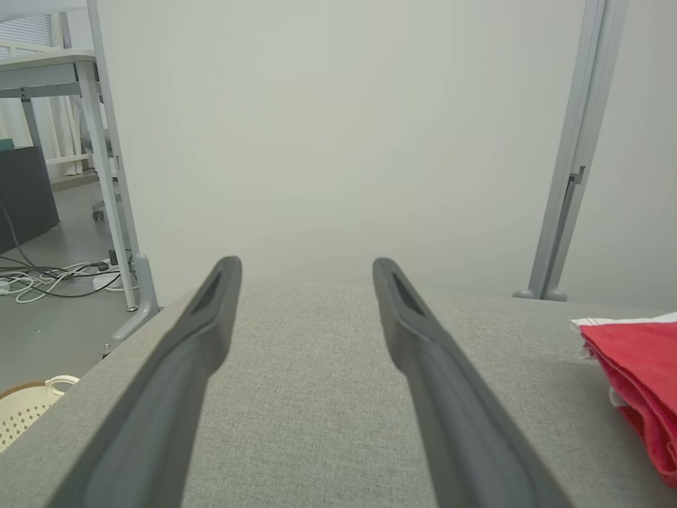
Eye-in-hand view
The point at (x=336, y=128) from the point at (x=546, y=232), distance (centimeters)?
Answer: about 48.0 cm
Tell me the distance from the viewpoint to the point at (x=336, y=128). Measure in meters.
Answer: about 0.711 m
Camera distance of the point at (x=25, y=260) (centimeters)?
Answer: about 145.1 cm
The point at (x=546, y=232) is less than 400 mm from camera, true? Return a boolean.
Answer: false
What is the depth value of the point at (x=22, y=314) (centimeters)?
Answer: about 108.6 cm
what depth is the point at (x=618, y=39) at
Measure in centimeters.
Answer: about 58.2 cm
